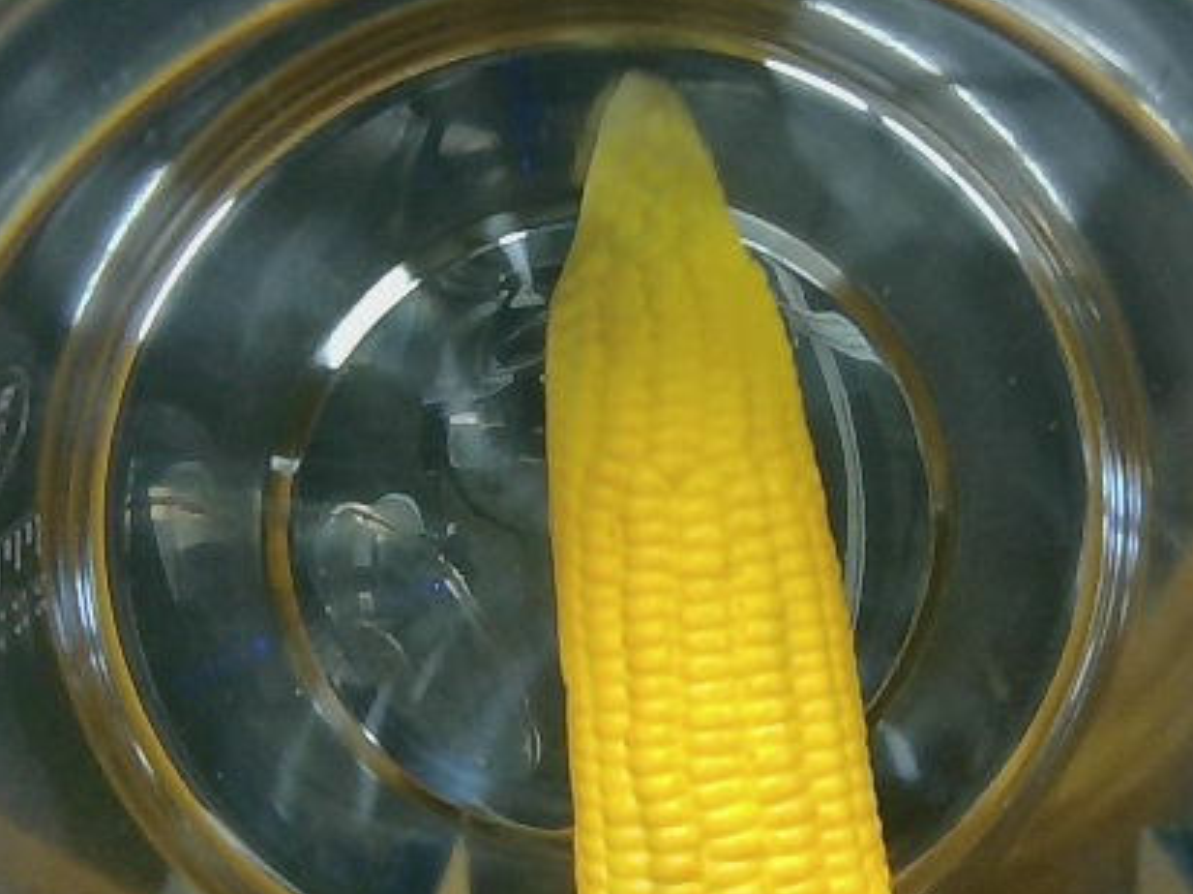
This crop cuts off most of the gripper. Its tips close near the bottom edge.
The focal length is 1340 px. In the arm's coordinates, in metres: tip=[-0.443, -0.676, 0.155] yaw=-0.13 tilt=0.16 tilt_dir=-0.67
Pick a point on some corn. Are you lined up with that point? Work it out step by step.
Corn: pixel (698, 576)
Where the gripper would land: (734, 735)
Gap right in the image ≈ -0.004 m
Gap up in the image ≈ 0.023 m
Image right, in the arm's axes = (cos(yaw), sin(yaw)) = (cos(-0.13), sin(-0.13)) = (0.992, -0.130)
Image up, in the arm's axes = (-sin(yaw), cos(yaw)) = (0.130, 0.992)
Move = gap right * image right + gap up * image up = -0.004 * (0.992, -0.130) + 0.023 * (0.130, 0.992) = (-0.001, 0.023) m
Goal = tip + move = (-0.443, -0.676) + (-0.001, 0.023) = (-0.444, -0.653) m
Length of the move = sqrt((-0.001)^2 + 0.023^2) = 0.023 m
Lined up (within 0.02 m)? 0.023 >= 0.02, so no
